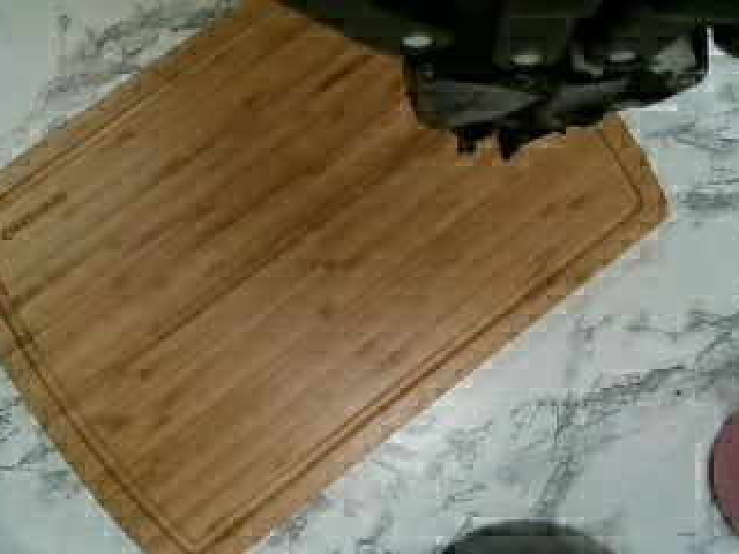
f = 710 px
Could you work out the distance between the spot at (497,268) and the wooden cutting board at pixel (292,278)?
Answer: 13.4 centimetres
Guess how far the wooden cutting board at pixel (292,278) is from the lens.
Answer: 46.1 centimetres
I'd like the distance from the camera to the spot at (146,416).
Answer: 45.0 centimetres
Less than 30 centimetres between the lens and the spot at (329,342)? (yes/no)
Answer: No
What depth does the camera see the spot at (608,442) at?
Answer: 46.8 centimetres
